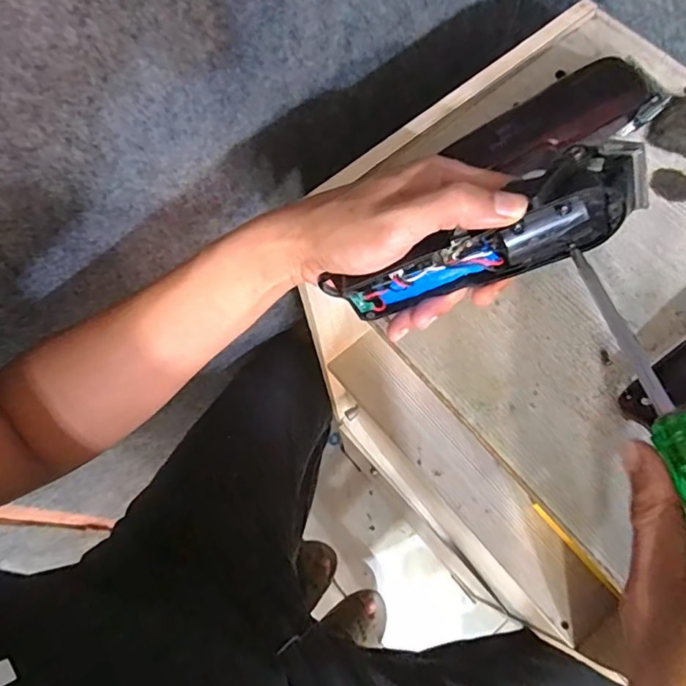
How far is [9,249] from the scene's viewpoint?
396 mm

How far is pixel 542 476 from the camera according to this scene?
11.75 inches

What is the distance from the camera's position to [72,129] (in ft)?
1.201

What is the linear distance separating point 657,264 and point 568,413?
4.61 inches

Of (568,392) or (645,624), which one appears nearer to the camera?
(645,624)

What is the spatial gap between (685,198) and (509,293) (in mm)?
137

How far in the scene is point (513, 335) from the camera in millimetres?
328

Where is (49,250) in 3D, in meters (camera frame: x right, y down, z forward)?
(-0.231, -0.072, 0.424)

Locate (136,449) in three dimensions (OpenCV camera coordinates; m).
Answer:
(-0.301, 0.155, 0.785)

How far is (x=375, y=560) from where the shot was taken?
1103 mm

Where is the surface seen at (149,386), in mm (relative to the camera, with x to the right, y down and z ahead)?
(-131, 29, 365)

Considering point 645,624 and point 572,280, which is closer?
point 645,624

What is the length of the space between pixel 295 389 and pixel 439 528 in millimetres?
302

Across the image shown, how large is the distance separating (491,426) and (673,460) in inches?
4.14

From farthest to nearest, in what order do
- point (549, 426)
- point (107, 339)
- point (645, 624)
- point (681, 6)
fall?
1. point (681, 6)
2. point (107, 339)
3. point (549, 426)
4. point (645, 624)

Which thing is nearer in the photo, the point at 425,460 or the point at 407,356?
the point at 407,356

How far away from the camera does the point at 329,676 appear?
517 millimetres

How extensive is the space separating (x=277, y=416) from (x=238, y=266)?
43.0 cm

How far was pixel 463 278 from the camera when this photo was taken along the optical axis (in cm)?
30.6

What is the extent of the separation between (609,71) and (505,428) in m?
0.236

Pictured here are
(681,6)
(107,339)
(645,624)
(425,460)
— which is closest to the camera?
(645,624)

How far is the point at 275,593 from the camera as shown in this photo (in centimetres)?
58.3

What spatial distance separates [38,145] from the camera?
0.356 meters
